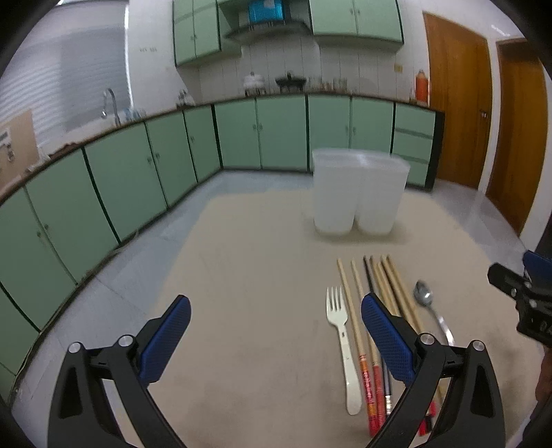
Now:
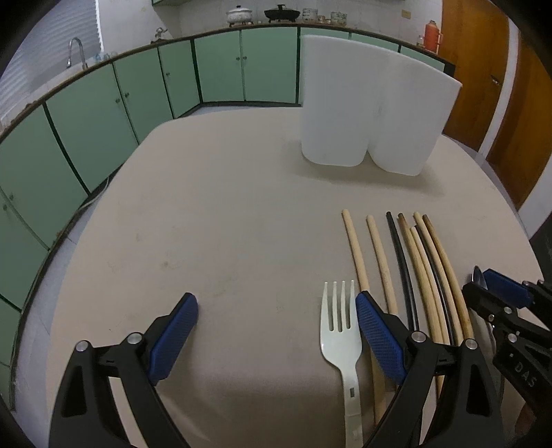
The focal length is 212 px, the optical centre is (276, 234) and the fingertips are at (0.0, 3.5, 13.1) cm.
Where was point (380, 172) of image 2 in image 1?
[364, 234]
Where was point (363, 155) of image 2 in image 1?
[352, 225]
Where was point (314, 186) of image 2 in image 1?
[322, 246]
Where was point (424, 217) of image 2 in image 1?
[387, 256]
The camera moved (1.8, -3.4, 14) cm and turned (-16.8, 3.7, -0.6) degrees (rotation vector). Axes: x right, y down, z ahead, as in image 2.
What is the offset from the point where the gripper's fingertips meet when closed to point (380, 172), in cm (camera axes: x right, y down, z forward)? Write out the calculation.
In image 1: (364, 234)
Lens distortion: too large to triangulate
Estimated depth ≈ 19.4 cm
Right of the camera ≈ 10.8 cm
Down from the camera ≈ -6.5 cm
From the fingertips = (right, down, depth) − fingertips = (10.8, -6.5, 19.4) − (0.0, 3.5, 13.1) = (10.8, -10.0, 6.3) cm
Between the fingers? no
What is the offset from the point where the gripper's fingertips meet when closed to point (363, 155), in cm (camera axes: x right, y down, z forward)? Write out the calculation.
In image 1: (352, 225)
Lens distortion: too large to triangulate
Estimated depth ≈ 19.2 cm
Right of the camera ≈ 8.9 cm
Down from the camera ≈ -8.1 cm
From the fingertips = (right, down, depth) − fingertips = (8.9, -8.1, 19.2) − (0.0, 3.5, 13.1) = (8.9, -11.6, 6.1) cm
Between the fingers? no
